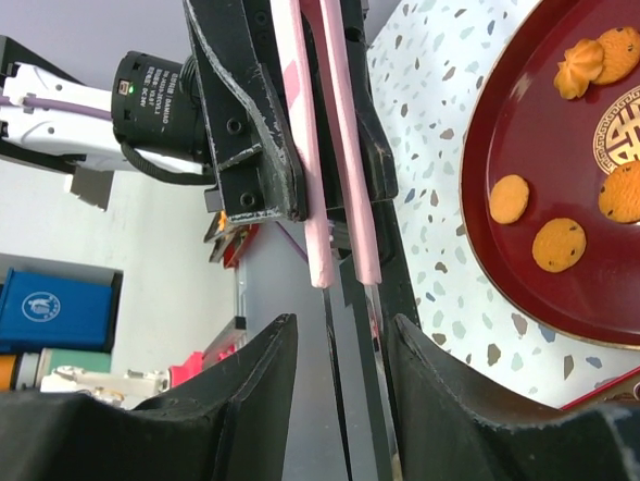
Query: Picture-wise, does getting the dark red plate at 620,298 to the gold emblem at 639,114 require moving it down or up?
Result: up
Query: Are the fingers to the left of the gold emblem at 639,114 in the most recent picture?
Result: yes
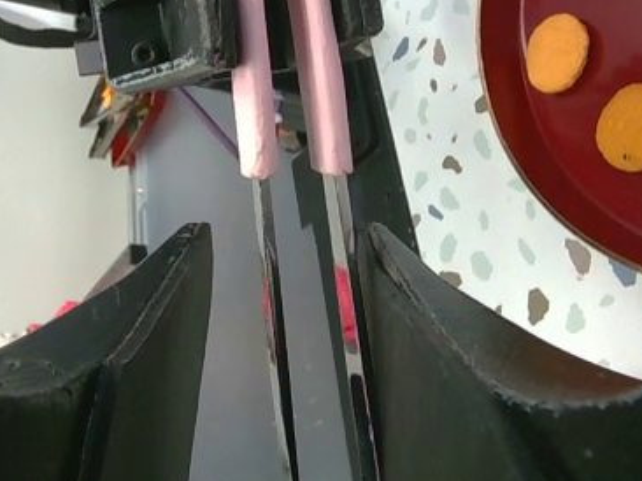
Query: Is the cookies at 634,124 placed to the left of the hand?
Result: no
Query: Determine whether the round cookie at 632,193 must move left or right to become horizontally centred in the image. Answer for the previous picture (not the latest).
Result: left
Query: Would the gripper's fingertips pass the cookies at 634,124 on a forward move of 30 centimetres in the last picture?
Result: yes
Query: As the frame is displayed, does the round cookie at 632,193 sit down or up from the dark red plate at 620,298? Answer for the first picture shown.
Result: up
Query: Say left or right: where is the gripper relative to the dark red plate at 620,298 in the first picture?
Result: left
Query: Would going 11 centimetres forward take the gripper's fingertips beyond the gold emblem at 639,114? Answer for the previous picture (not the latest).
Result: no
